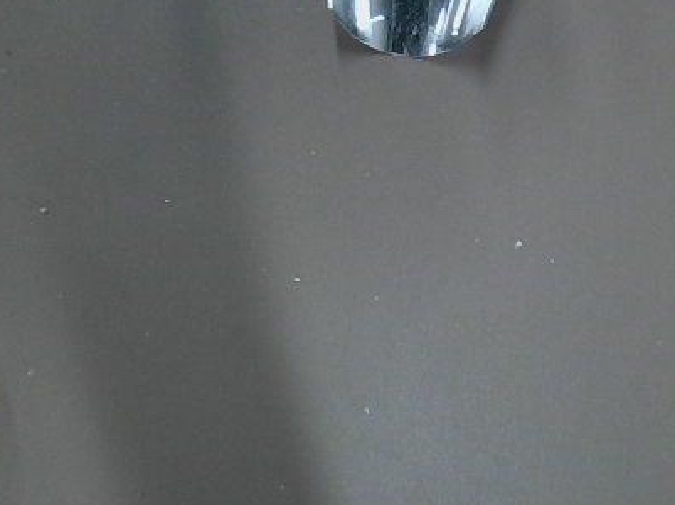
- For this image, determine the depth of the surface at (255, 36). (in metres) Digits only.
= 0.347
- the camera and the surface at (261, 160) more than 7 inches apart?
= yes
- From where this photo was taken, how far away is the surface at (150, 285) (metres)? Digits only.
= 0.362
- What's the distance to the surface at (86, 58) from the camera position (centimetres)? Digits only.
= 35.3
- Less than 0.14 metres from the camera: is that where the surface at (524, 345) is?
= no
